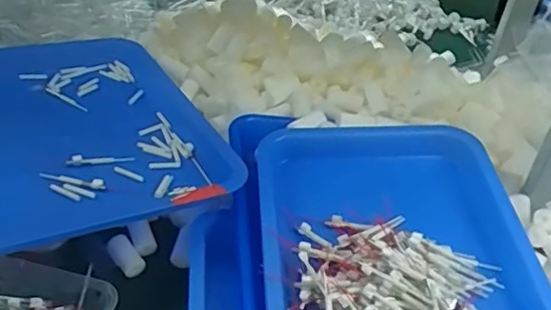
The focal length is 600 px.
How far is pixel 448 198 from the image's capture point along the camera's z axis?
0.582 m

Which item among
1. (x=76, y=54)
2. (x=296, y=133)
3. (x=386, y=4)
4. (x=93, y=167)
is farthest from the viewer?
(x=386, y=4)

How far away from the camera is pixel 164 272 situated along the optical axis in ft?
1.813

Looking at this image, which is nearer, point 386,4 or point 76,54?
point 76,54

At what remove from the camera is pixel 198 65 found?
28.35 inches

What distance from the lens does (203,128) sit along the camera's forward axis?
2.061ft

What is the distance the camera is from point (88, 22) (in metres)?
0.790

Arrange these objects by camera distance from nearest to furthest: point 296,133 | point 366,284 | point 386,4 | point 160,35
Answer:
point 366,284
point 296,133
point 160,35
point 386,4

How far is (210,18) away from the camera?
0.730 metres

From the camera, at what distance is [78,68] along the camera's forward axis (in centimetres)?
68.2

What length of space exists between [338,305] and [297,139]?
0.657 feet

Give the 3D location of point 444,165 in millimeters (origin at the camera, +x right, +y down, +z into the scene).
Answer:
(165, 10, 595)

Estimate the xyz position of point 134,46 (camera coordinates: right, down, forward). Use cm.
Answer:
(-17.2, -13.3, 72.4)

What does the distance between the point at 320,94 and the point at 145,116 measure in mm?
209

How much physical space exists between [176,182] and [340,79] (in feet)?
0.848

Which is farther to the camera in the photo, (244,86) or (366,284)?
(244,86)

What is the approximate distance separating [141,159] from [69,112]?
118 mm

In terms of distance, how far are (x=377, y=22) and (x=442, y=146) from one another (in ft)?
1.561

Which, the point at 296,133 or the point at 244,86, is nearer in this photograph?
the point at 296,133

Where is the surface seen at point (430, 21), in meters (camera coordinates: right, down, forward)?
(0.273, -0.236, 1.067)

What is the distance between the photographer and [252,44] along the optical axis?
717 mm

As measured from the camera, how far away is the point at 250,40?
0.714 meters

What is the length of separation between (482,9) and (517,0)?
0.315 m
